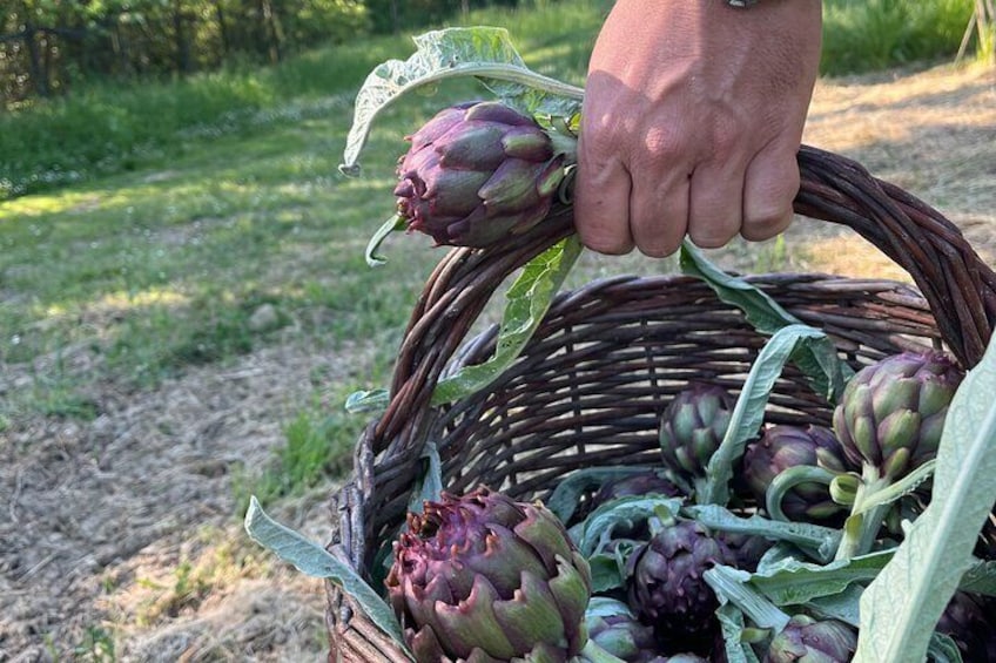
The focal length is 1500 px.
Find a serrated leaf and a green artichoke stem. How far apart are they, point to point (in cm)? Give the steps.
Serrated leaf: pixel (455, 63), depth ≈ 73.1 cm
Green artichoke stem: pixel (865, 514), depth ≈ 74.7 cm
Gap in the image plane ≈ 30.0 cm
Depth gap = 74.7 − 73.1 = 1.6 cm
Distance = √(gap in the image plane² + depth gap²) = √(30.0² + 1.6²) = 30.0 cm
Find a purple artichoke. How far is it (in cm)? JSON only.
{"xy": [489, 582], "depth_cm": 65.2}
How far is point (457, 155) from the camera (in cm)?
70.1
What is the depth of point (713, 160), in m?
0.694
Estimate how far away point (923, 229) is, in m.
0.711
